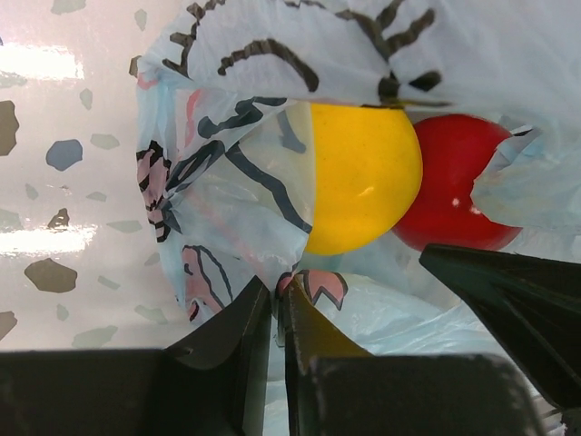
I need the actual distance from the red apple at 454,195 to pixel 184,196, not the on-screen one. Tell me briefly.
Best guess: 12.4 centimeters.
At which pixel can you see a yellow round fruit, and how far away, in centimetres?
359,182, 14.8 centimeters
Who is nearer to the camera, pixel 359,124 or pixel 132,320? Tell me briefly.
The closer one is pixel 359,124.
